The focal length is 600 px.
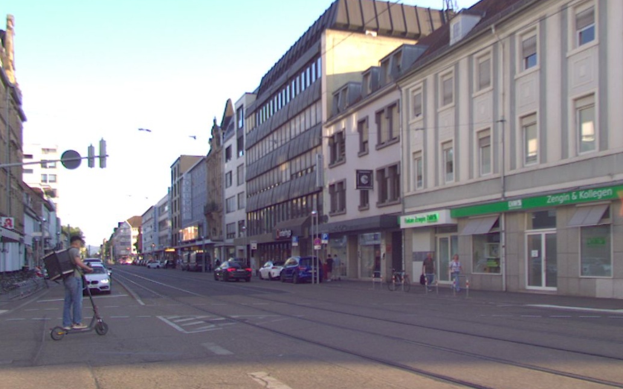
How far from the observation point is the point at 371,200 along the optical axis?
37475 millimetres

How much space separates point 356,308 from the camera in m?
16.5

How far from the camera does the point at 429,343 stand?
9346mm

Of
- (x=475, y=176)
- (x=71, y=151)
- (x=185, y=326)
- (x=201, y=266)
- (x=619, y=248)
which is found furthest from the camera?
(x=201, y=266)

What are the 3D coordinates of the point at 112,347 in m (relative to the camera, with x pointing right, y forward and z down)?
(-3.11, 9.23, 2.31)

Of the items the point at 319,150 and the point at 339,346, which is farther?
the point at 319,150

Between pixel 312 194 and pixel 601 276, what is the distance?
2830 cm

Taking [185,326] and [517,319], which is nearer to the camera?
[185,326]

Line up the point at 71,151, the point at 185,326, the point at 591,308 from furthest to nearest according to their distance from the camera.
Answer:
the point at 71,151
the point at 591,308
the point at 185,326

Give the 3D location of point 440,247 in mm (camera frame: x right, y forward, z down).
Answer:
(6616, 30920, 2664)

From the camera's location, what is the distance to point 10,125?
54.3 meters

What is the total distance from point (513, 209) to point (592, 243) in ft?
12.9

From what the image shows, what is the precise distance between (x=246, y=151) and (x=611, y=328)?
5758 cm

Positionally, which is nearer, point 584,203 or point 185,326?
point 185,326

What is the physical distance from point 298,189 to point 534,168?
28.2 metres

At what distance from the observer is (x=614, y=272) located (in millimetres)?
19958

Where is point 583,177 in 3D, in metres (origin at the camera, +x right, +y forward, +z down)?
(9.66, 21.58, -0.57)

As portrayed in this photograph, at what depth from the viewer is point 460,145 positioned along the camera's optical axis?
28.8 metres

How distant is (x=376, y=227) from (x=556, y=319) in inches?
802

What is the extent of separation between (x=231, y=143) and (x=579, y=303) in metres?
59.2

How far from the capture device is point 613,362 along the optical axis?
7.36 m

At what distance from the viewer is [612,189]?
19.8 m

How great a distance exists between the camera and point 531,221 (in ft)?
81.4
